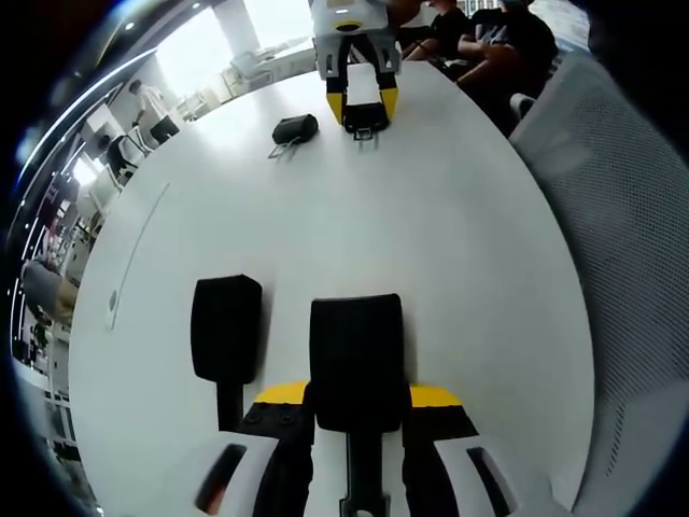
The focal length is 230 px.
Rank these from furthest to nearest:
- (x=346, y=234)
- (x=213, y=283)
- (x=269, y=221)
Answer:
1. (x=269, y=221)
2. (x=346, y=234)
3. (x=213, y=283)

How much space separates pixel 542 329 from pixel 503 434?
7.6 cm

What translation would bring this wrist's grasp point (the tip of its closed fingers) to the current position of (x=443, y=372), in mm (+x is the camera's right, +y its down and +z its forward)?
(50, 1, 4)

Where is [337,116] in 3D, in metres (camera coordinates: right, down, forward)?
(-0.020, -0.197, 0.240)

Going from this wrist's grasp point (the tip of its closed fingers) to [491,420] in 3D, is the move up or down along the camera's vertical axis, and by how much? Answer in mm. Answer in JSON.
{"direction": "down", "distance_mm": 33}

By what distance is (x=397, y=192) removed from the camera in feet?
0.592

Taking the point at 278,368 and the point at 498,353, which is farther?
the point at 278,368

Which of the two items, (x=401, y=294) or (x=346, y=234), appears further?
(x=346, y=234)

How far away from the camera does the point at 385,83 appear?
0.648 ft

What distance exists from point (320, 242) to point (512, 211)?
165mm

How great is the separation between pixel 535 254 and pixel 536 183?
9.3cm

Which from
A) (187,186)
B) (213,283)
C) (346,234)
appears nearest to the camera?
(213,283)

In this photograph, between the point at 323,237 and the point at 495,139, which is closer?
the point at 323,237

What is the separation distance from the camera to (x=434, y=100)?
0.821 ft

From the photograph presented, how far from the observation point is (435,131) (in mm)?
212

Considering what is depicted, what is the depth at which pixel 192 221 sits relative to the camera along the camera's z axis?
221 millimetres

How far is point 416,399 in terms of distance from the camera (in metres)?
0.083

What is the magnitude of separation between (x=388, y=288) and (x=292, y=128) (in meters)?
0.226

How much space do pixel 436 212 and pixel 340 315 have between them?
0.113m

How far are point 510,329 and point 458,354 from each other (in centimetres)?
4.2

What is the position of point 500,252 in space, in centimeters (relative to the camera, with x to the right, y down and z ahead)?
(10.9, -1.5, 14.3)

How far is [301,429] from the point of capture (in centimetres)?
6.4

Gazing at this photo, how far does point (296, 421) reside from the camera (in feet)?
0.221

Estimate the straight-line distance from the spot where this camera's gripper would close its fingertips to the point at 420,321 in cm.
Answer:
5.1

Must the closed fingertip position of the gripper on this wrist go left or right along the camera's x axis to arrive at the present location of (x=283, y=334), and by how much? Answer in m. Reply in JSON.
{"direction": "left", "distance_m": 0.051}

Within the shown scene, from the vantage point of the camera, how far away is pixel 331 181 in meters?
0.199

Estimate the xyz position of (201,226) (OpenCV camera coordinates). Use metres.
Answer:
(-0.169, -0.051, 0.211)
